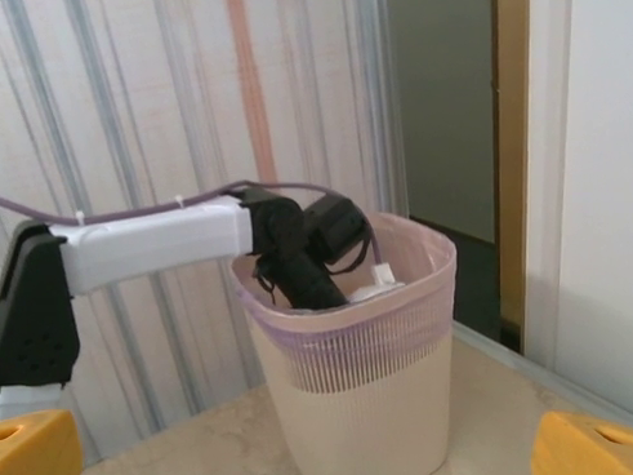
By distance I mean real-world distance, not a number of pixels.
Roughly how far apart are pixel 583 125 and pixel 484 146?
2.117 m

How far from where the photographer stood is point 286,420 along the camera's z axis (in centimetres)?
62.8

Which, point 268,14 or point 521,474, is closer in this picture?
point 521,474

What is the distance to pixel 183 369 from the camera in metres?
0.882

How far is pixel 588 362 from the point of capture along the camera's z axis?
83.6cm

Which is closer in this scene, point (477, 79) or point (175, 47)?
point (175, 47)

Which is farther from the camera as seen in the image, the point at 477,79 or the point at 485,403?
the point at 477,79

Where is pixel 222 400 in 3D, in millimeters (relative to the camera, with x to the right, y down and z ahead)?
(-177, 306, 937)

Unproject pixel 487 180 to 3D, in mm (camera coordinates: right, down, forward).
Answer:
(929, -310, 2789)

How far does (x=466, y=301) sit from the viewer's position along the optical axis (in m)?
2.511

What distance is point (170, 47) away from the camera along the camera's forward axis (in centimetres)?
74.3

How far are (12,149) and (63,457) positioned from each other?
0.706 meters

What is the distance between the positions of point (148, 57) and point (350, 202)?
0.380 meters

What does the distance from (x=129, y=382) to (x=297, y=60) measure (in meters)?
0.607

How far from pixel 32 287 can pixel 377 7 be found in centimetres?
71.8

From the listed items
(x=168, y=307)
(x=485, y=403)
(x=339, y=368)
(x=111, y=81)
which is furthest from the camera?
(x=168, y=307)

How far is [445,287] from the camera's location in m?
0.563

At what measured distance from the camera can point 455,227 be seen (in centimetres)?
316.3

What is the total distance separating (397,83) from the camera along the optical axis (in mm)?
934

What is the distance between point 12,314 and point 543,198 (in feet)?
2.446

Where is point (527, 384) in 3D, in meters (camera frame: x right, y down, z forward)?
(0.331, 0.229, 0.796)

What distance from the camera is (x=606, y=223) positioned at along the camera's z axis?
0.733 meters

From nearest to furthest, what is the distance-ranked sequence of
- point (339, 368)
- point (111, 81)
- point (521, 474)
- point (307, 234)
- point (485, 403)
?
point (339, 368) → point (307, 234) → point (521, 474) → point (111, 81) → point (485, 403)
